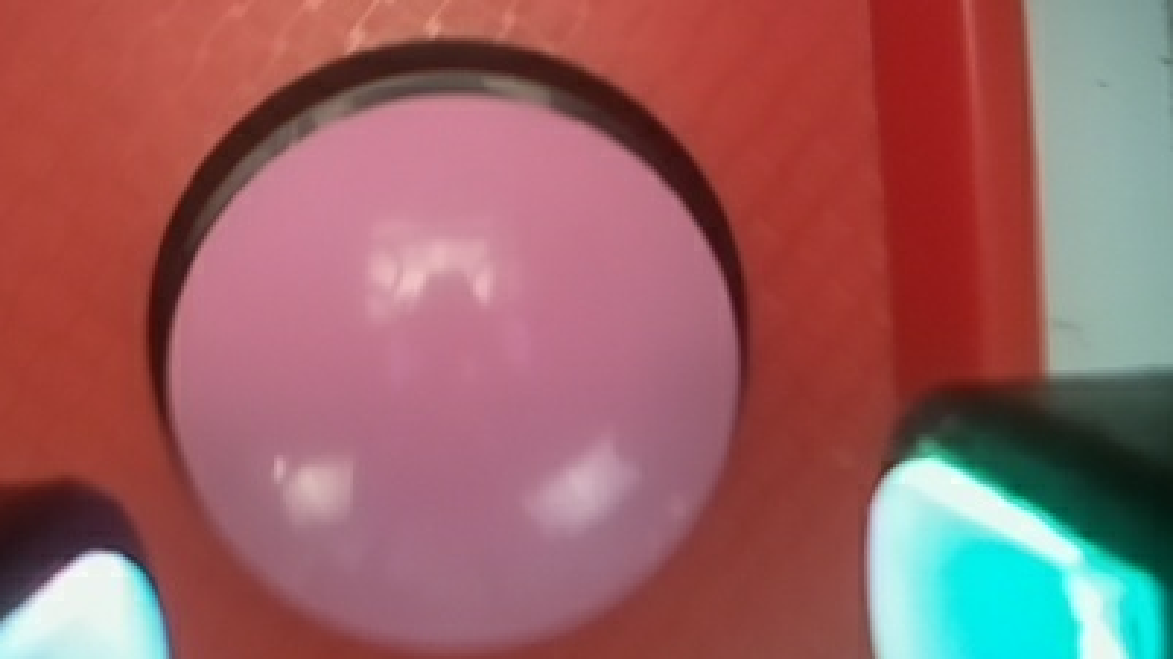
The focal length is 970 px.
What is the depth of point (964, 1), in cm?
14.8
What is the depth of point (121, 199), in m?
0.151
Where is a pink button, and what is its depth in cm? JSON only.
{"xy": [453, 380], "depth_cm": 12.1}
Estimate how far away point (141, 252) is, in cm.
15.2
